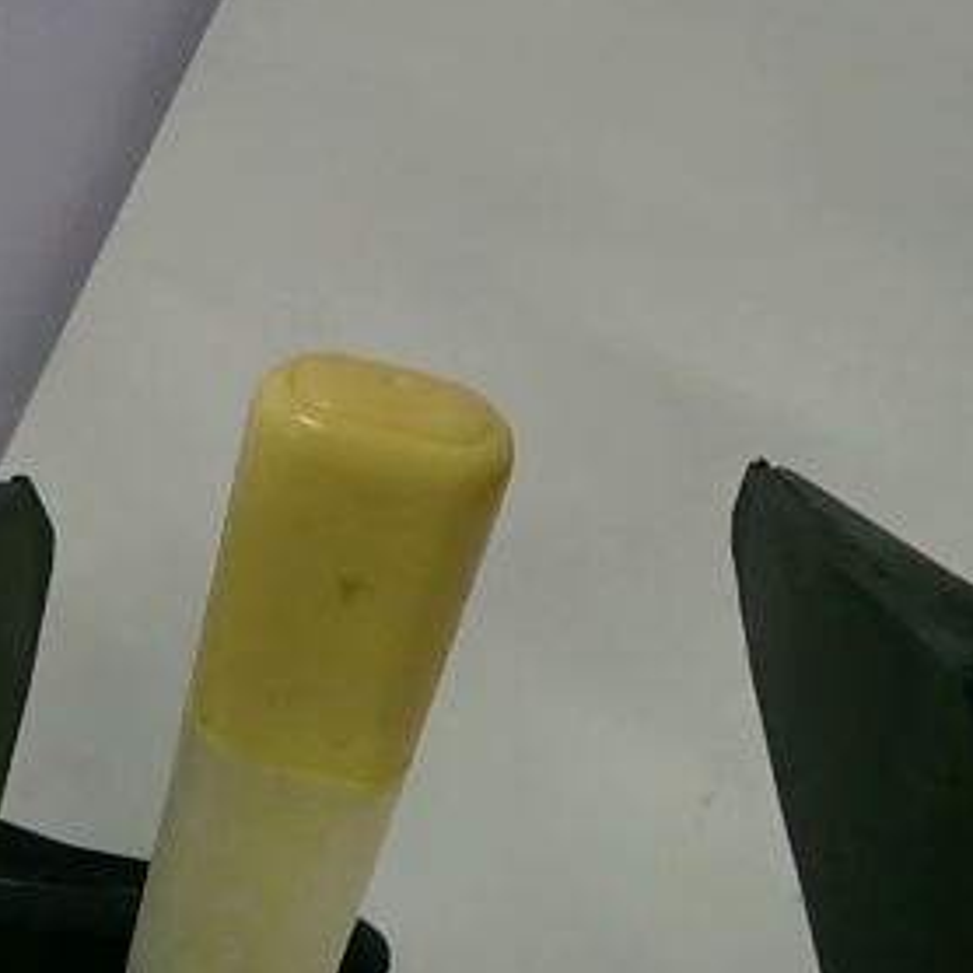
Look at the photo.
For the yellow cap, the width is 23 millimeters.
